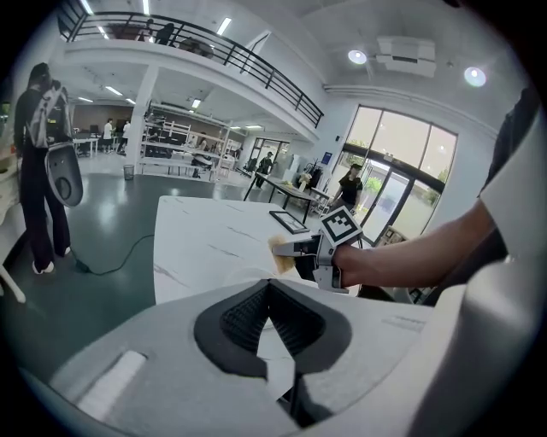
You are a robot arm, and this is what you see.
1. Could you tell me how far apart pixel [267, 161] and pixel [378, 186] really are? (Unit: m) Tell me briefly.
The distance of pixel [267, 161] from pixel [378, 186] is about 4.11 m.
2. Less than 2 m from the camera: is that where pixel [364, 130] is? Reply YES or NO.
NO
3. how far away is pixel [381, 263] from the camera in this shot
(Unit: m) Answer in a sentence.
From the look of it, pixel [381, 263] is 0.18 m from the camera.
4. What is the distance between the camera and pixel [346, 218]? (Unit: m) Tell me briefly.
The z-distance from the camera to pixel [346, 218] is 0.23 m.
5. how far away is pixel [267, 161] from the camera in this shot
(Unit: m) Tell me briefly.
The range from the camera to pixel [267, 161] is 4.91 m.
6. What is the distance between pixel [364, 130] and pixel [381, 263], measured point to point? (Unit: m) Answer in a sentence.
Measured point to point, pixel [364, 130] and pixel [381, 263] are 5.61 m apart.
